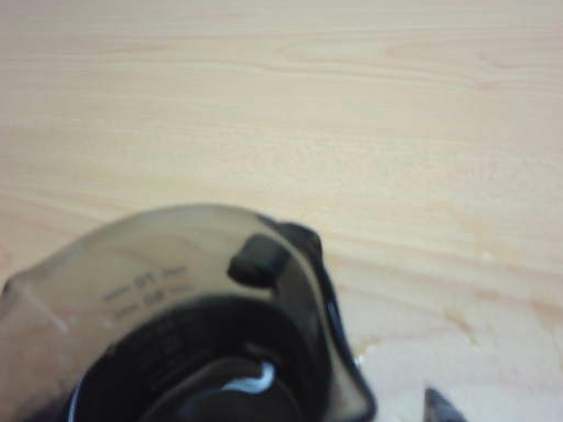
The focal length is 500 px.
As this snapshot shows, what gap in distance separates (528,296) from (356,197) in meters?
0.07

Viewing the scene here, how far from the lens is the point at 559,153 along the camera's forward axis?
0.19 m

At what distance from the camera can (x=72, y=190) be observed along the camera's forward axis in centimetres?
22.1

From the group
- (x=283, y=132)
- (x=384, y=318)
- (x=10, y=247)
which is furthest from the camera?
(x=283, y=132)

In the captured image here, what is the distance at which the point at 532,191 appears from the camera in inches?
6.90

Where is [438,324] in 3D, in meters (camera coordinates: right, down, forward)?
(0.045, 0.032, 0.141)

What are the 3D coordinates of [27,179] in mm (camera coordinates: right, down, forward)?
(-116, -14, 233)

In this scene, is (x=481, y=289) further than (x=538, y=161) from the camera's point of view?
No

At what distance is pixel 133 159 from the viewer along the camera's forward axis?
0.23 meters

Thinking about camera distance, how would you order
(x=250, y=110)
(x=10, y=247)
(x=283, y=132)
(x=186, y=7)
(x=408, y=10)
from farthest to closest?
(x=186, y=7), (x=408, y=10), (x=250, y=110), (x=283, y=132), (x=10, y=247)

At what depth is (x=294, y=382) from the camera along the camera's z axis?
0.430 feet

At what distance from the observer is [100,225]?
0.20m

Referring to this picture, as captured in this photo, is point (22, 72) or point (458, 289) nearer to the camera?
point (458, 289)

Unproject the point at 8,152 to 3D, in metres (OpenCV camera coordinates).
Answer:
(-0.138, -0.030, 0.256)

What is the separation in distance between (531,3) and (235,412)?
0.30 meters

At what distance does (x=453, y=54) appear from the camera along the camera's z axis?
266 mm

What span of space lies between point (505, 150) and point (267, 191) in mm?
96

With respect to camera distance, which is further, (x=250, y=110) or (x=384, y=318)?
(x=250, y=110)

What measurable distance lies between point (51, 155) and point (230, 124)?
3.47 inches

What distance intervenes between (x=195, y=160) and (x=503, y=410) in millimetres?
157

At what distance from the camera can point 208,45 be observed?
0.33 metres

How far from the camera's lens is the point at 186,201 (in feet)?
0.66

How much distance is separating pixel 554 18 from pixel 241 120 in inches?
7.54
